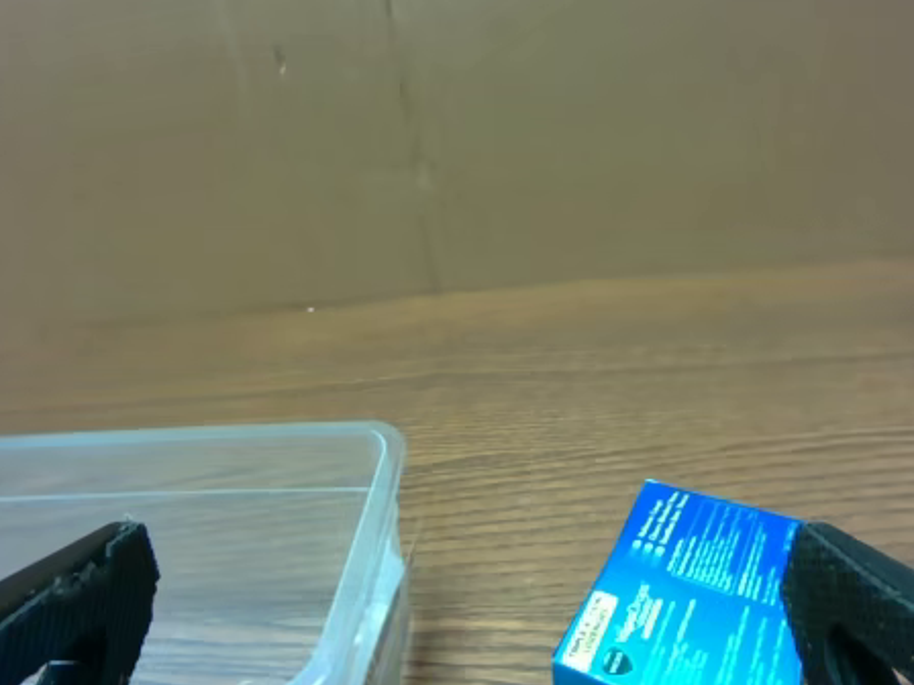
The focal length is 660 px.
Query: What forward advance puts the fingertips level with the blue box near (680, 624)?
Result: about 0.109 m
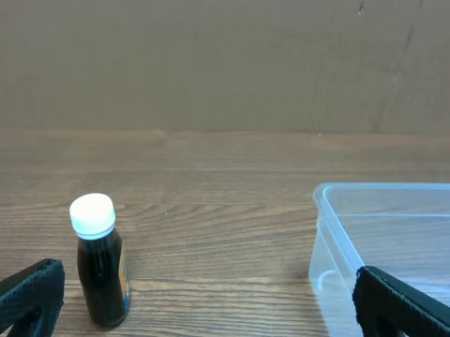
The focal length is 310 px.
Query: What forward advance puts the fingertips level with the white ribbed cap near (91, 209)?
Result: about 0.109 m
